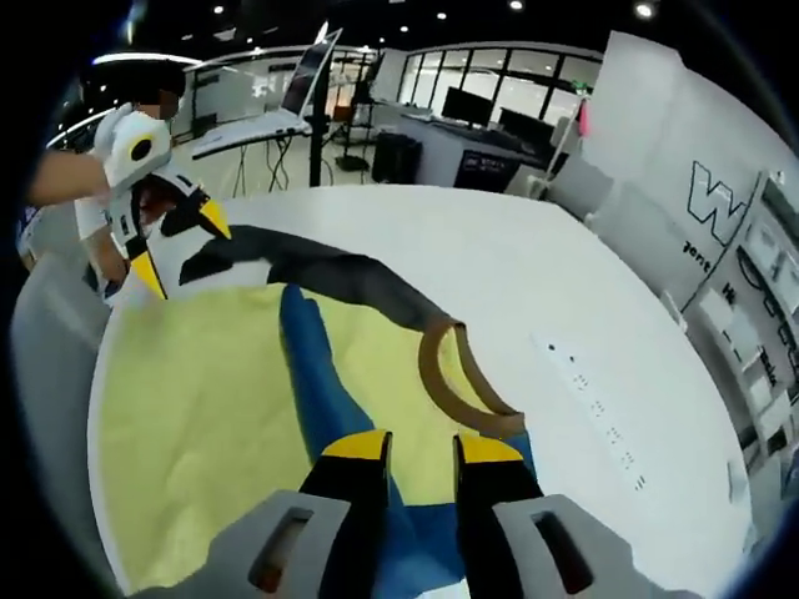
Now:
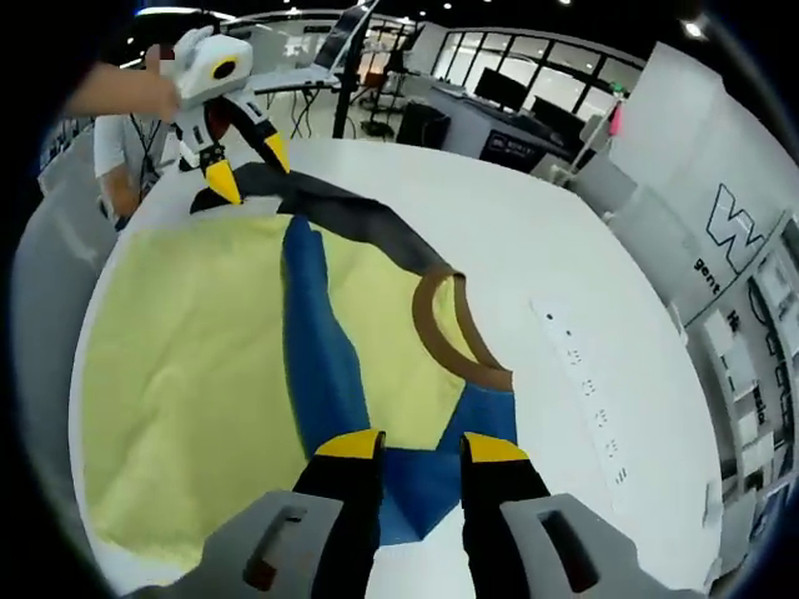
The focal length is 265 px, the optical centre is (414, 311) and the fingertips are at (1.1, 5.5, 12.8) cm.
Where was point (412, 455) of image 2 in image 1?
[438, 509]
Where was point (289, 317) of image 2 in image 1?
[299, 395]
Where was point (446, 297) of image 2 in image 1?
[450, 350]
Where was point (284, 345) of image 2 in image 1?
[299, 423]
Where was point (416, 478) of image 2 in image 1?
[445, 529]
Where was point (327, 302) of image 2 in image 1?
[334, 374]
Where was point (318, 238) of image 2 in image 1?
[314, 307]
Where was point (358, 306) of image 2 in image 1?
[365, 373]
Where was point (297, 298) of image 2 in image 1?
[304, 375]
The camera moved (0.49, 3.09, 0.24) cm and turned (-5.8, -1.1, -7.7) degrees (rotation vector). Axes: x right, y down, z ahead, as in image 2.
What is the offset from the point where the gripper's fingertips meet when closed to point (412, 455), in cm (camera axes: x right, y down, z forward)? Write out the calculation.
Match in image 1: (438, 509)
Lens distortion: too large to triangulate
Depth ≈ 16.7 cm
Right of the camera ≈ -0.2 cm
Down from the camera ≈ 10.1 cm
Offset = (right, down, depth) − fingertips = (-0.2, 10.1, 16.7) − (1.1, 5.5, 12.8) = (-1.3, 4.6, 3.9) cm
Between the fingers? no
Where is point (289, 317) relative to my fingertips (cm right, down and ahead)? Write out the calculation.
Match in image 1: (299, 395)
Lens distortion: too large to triangulate
Depth ≈ 19.2 cm
Right of the camera ≈ -9.9 cm
Down from the camera ≈ 0.5 cm
Offset = (right, down, depth) − fingertips = (-9.9, 0.5, 19.2) − (1.1, 5.5, 12.8) = (-11.0, -5.0, 6.4) cm
Between the fingers? no
